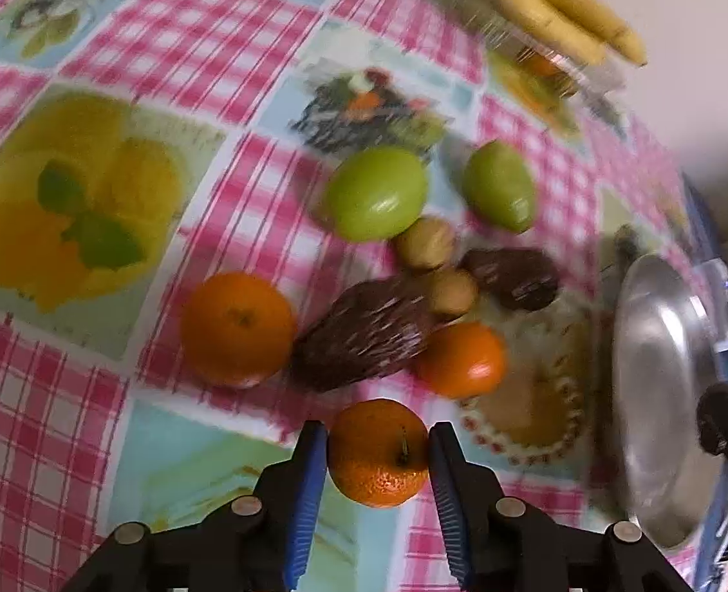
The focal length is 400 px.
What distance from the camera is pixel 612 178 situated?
302mm

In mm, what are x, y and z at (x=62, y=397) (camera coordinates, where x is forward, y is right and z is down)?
(111, -111, 34)

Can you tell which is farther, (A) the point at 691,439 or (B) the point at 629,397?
(A) the point at 691,439

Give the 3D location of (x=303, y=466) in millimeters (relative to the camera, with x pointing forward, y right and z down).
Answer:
(89, -15, 41)

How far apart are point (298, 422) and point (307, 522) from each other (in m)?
0.068

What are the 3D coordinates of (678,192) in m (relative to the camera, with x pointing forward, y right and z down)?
(0.416, 0.442, -0.158)

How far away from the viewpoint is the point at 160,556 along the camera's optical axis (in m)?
0.058

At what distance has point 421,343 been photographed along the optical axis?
0.485ft

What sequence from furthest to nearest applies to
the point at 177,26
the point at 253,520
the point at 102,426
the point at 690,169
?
the point at 690,169
the point at 177,26
the point at 102,426
the point at 253,520

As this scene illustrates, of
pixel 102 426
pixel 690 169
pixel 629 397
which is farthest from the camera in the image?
pixel 690 169

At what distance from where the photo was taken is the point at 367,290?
147 mm

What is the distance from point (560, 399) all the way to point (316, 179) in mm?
181

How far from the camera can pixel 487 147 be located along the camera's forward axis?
19.9cm

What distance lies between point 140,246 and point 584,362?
0.832ft

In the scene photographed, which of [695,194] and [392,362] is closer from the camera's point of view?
[392,362]

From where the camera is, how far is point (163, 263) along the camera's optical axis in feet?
0.470

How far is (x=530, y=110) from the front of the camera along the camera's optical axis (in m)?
0.275

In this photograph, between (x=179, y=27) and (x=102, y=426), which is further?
(x=179, y=27)

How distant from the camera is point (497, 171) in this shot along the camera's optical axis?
19.3 centimetres

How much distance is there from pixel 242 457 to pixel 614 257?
0.971 ft

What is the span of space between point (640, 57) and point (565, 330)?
328 mm

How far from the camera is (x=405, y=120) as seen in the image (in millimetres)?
218

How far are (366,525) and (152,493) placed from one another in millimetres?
85
